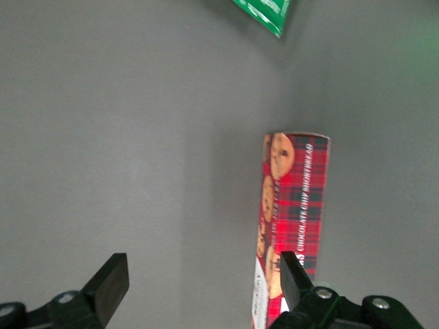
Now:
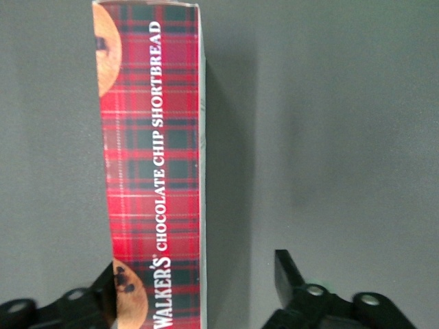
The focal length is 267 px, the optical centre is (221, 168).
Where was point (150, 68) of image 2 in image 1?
[304, 164]
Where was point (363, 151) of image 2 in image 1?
[391, 197]
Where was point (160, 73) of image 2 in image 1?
[310, 167]
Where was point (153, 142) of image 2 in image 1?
[302, 197]
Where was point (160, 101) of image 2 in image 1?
[308, 180]
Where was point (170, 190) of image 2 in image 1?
[308, 221]
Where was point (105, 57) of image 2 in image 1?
[285, 159]
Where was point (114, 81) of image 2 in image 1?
[290, 170]
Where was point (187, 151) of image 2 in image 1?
[318, 202]
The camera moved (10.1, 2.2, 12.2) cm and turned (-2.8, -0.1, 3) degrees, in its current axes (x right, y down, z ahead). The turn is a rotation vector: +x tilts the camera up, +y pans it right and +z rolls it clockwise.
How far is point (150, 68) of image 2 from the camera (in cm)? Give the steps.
In image 1: (304, 164)
Lens distortion: small
With the camera's turn undone = (304, 164) rotated by (2.8, 0.1, -3) degrees = (304, 147)
Disparity in x = 304 − 150 = 154 px
Pixels from centre = 304 − 221 = 83 px
Depth = (focal length × move right − pixels from centre × move ahead) ÷ disparity = (267 × 10.1 − 83 × 12.2) ÷ 154 = (2696.7 − 1012.6) ÷ 154 = 1684.1 ÷ 154 = 10.9 cm
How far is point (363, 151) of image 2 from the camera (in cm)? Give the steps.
In image 1: (391, 197)
Lens distortion: small
With the camera's turn undone = (391, 197) rotated by (2.8, 0.1, -3) degrees = (392, 175)
Disparity in x = 392 − 363 = 29 px
Pixels from centre = 392 − 221 = 171 px
Depth = (focal length × move right − pixels from centre × move ahead) ÷ disparity = (267 × 10.1 − 171 × 12.2) ÷ 29 = (2696.7 − 2086.2) ÷ 29 = 610.5 ÷ 29 = 21.1 cm
